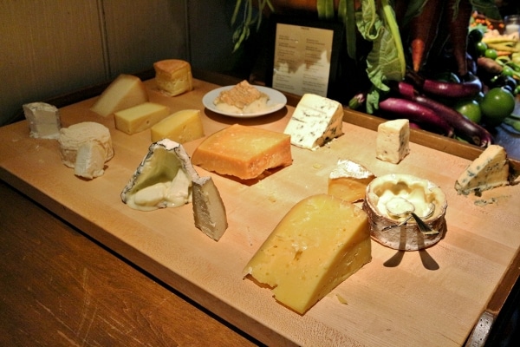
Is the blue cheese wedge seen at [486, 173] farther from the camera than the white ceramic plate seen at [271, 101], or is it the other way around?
the white ceramic plate
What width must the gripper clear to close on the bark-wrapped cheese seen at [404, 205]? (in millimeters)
102 mm
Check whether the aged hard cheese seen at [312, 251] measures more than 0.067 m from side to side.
yes
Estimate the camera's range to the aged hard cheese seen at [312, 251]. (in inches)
35.7 in
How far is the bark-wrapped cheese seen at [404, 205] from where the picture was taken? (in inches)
39.1 in
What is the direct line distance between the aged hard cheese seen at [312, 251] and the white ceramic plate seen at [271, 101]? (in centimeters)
49.7 cm
